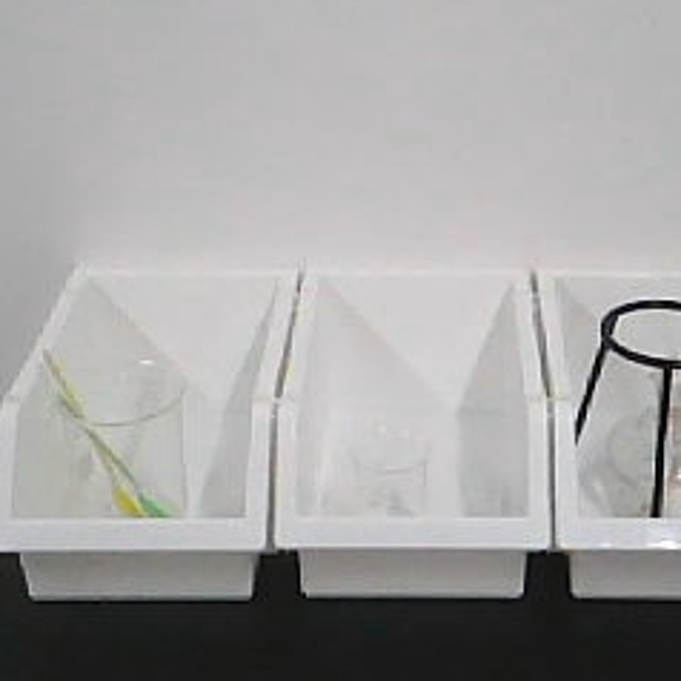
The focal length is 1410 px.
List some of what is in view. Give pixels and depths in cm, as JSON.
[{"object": "small clear glass beaker", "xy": [393, 462], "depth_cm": 93.3}]
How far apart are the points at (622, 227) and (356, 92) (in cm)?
20.1
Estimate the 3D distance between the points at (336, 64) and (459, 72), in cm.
8.0
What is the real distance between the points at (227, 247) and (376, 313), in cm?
11.1
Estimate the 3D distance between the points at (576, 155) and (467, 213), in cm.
8.3
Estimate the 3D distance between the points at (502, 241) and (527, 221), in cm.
2.3
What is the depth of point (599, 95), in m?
0.915
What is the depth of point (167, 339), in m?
0.974
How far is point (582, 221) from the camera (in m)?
0.951
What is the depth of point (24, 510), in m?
0.796
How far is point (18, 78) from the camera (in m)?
0.912
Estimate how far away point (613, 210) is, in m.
0.947
